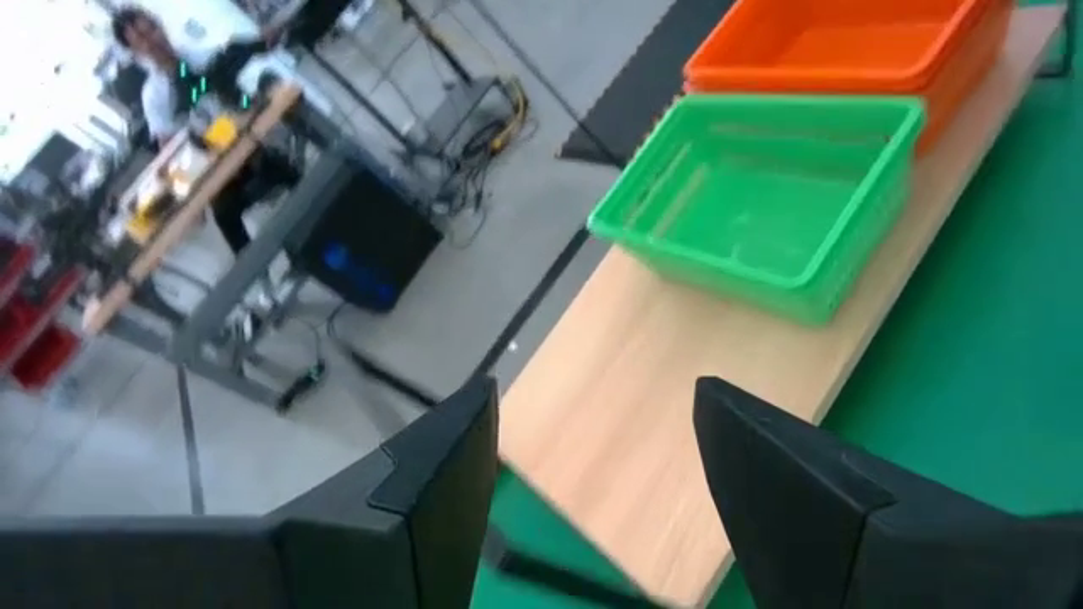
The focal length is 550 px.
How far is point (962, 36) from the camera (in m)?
0.265
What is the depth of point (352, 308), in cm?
283.3
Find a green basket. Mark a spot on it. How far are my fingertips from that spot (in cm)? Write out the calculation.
Where the fingertips would meet: at (596, 405), depth: about 11.0 cm
Green basket: at (753, 202), depth: about 35.5 cm
Forward = object depth - fingertip depth = 35.5 - 11.0 = 24.5 cm
Right of the fingertips: about 12.5 cm
Down from the fingertips: about -8.9 cm
Total distance = sqrt(forward^2 + right^2 + down^2) = sqrt(24.5^2 + 12.5^2 + (-8.9)^2) = 28.9 cm
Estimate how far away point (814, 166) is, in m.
0.329
